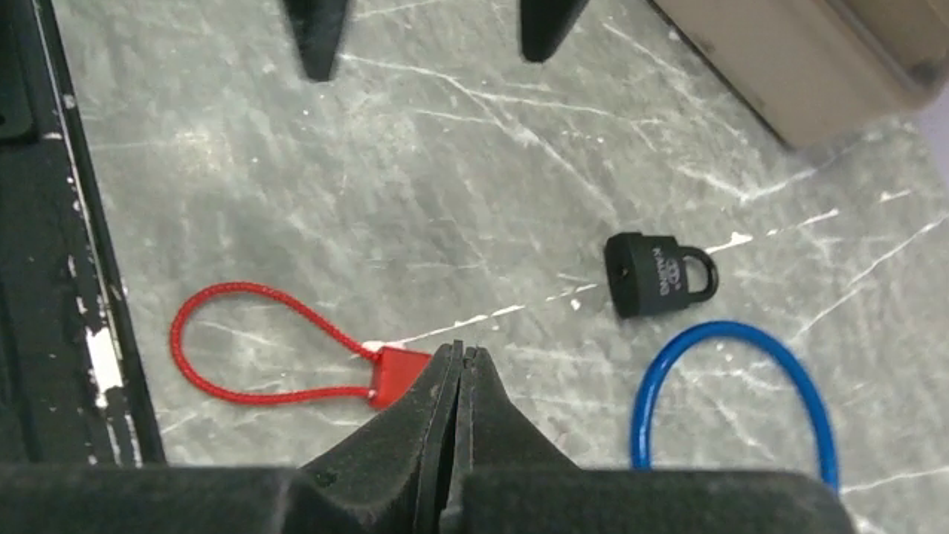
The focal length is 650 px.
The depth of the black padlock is 16.8in.
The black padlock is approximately 2.0in in width.
